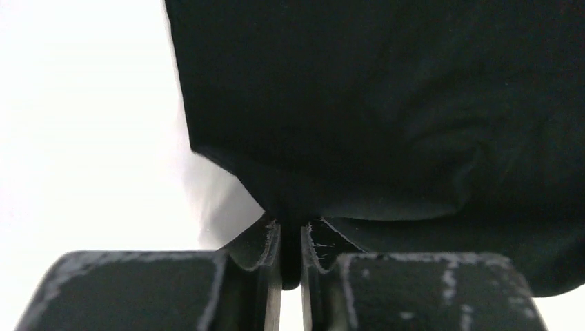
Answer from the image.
depth offset the spot at pixel <85, 58> relative to the spot at pixel <367, 310>:
11.3 centimetres
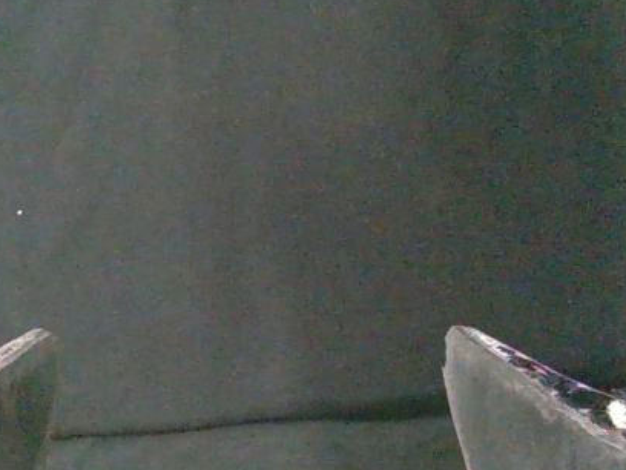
depth offset the spot at pixel <48, 206> relative to the spot at pixel <496, 444>:
18.3 centimetres
